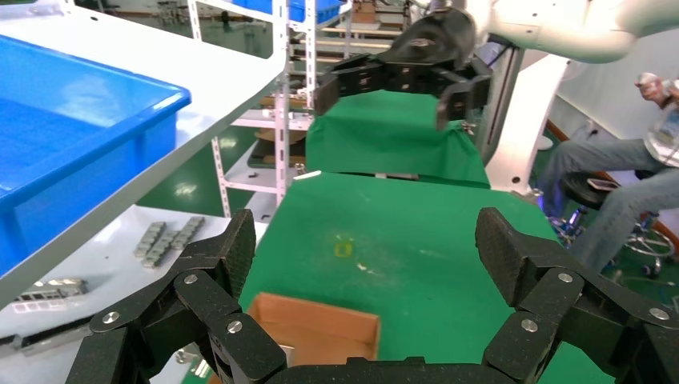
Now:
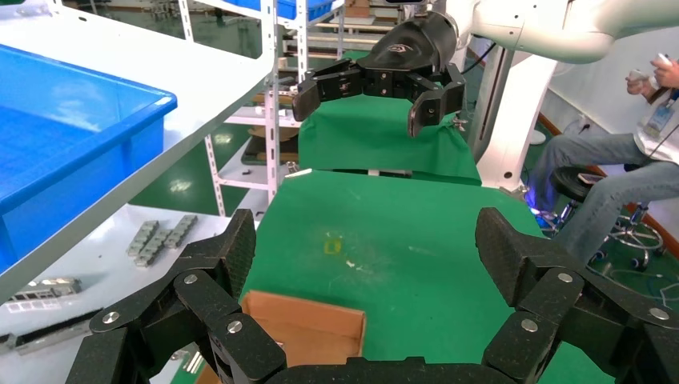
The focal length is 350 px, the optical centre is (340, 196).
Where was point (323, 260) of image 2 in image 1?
[334, 263]
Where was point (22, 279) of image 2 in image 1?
[29, 278]
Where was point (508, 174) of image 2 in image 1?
[516, 178]
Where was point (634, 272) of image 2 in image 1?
[645, 279]
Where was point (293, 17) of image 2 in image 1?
[302, 20]
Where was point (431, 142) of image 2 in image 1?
[439, 145]
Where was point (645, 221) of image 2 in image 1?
[656, 227]
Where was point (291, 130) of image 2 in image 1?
[298, 132]
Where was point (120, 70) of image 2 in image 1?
[131, 67]
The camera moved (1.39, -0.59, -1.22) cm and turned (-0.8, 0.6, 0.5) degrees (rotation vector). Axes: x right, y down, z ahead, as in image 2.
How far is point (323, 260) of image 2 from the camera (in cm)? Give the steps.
Same point in image 1: (334, 263)
Lens distortion: small
Without the rotation = (334, 263) rotated by (0.8, -0.6, -0.5) degrees = (331, 258)
Parallax in x = 331 - 323 = 8 px, too small to triangulate
Estimated depth: about 66.6 cm
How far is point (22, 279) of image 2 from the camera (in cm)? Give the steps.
Same point in image 1: (29, 278)
Lens distortion: small
Without the rotation = (29, 278) rotated by (0.8, -0.6, -0.5) degrees = (24, 276)
Parallax in y = 276 - 279 = -3 px, too small to triangulate
Estimated depth: about 24.7 cm
